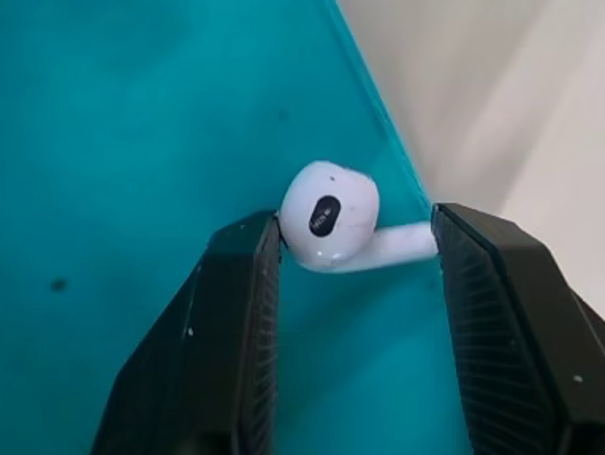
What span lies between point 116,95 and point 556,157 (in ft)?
0.329

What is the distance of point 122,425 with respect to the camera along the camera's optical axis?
0.205 ft

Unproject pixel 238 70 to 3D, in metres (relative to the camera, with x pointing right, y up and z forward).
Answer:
(-0.011, 0.027, 0.105)

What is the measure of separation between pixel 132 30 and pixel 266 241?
0.043m

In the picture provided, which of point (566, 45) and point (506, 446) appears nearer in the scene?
point (506, 446)

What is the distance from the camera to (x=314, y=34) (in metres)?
0.109

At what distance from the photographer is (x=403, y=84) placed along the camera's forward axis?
122mm

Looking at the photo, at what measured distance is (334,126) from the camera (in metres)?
0.115

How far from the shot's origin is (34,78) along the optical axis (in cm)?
9.5

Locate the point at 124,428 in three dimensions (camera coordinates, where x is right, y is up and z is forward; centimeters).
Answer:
(-1.7, -1.9, 6.2)

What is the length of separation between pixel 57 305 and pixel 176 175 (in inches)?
1.10

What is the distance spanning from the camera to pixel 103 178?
0.103 m

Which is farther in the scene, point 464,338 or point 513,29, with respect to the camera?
point 513,29

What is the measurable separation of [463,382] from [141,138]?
0.206 ft

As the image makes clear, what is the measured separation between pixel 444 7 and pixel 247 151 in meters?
0.051

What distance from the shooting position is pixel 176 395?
0.064 metres

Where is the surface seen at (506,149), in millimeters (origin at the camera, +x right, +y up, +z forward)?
(46, 17, 137)

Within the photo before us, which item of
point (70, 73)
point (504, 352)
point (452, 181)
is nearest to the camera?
point (504, 352)

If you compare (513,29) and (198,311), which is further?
(513,29)

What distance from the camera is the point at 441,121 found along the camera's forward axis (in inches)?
5.04

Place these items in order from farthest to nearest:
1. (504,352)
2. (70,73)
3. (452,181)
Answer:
(452,181) → (70,73) → (504,352)

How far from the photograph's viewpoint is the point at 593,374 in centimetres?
6.2

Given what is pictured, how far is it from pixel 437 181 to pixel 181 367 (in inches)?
3.16
